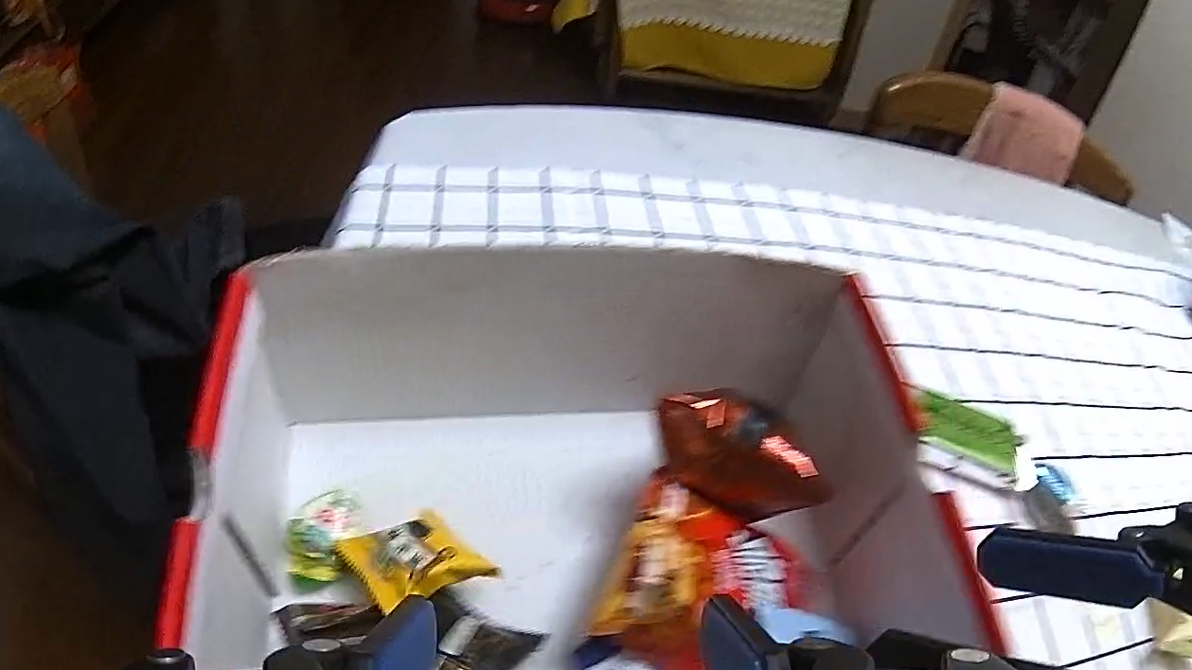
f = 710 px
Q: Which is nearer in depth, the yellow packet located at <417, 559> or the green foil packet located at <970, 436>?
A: The yellow packet is closest.
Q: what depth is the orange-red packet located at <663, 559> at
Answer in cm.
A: 27.0 cm from the camera.
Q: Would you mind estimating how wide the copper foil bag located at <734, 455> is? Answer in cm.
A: Somewhere near 4.9 cm.
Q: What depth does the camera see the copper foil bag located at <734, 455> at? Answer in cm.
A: Somewhere near 29.1 cm.
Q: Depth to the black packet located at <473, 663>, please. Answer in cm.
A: 26.1 cm, roughly.
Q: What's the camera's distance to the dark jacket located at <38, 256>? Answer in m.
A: Somewhere near 0.530 m.
